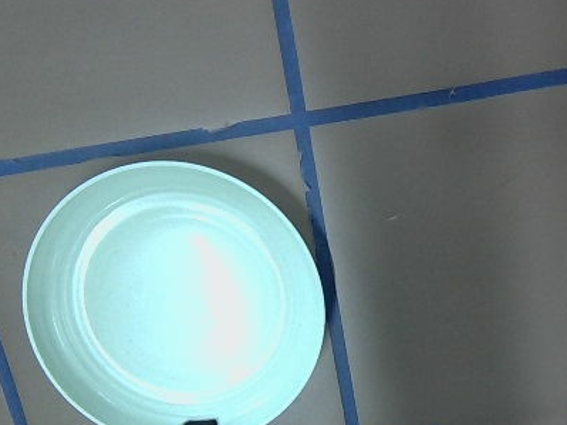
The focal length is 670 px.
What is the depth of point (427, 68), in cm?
42.2
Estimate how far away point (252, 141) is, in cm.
43.2
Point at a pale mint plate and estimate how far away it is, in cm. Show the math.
Location: (176, 303)
Edge pixels: (22, 304), (324, 304)
Span in pixels = 324 - 22 = 302 px
Real span ~ 19.8 cm
Depth = focal length * real span / span in pixels = 670 * 19.8 / 302 = 43.9 cm
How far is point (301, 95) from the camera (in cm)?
42.5
